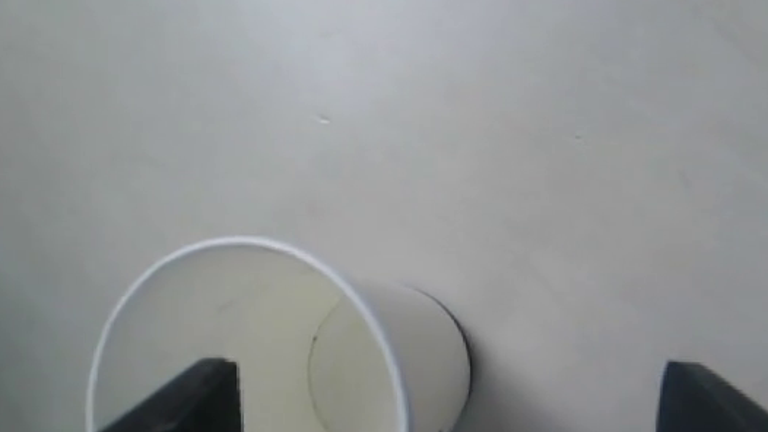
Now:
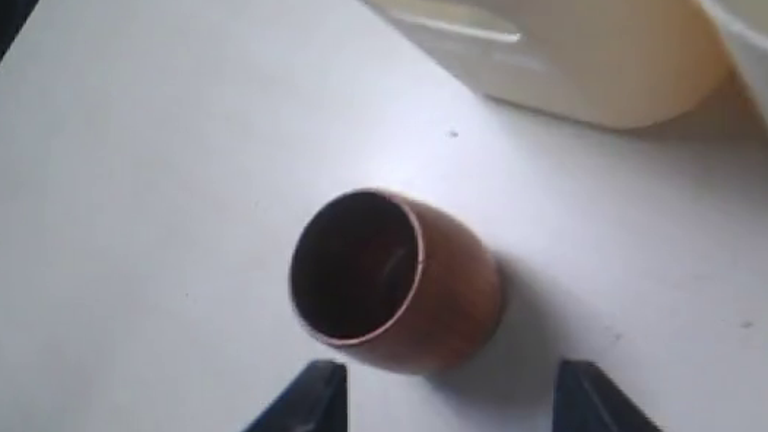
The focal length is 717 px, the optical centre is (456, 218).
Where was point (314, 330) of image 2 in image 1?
out of view
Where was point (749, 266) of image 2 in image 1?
out of view
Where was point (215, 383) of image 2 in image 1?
out of view
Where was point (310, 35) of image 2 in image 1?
out of view
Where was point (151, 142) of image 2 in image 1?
out of view
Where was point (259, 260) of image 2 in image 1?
out of view
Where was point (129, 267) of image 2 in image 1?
out of view
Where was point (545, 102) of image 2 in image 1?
out of view
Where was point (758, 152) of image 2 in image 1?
out of view
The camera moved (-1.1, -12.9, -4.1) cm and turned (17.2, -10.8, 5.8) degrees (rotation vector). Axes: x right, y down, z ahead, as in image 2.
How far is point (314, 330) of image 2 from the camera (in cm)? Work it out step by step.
Same point in image 1: out of view, so can't triangulate
Depth ≈ 28.2 cm
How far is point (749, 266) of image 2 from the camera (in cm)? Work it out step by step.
Same point in image 1: out of view, so can't triangulate
Depth ≈ 28.7 cm
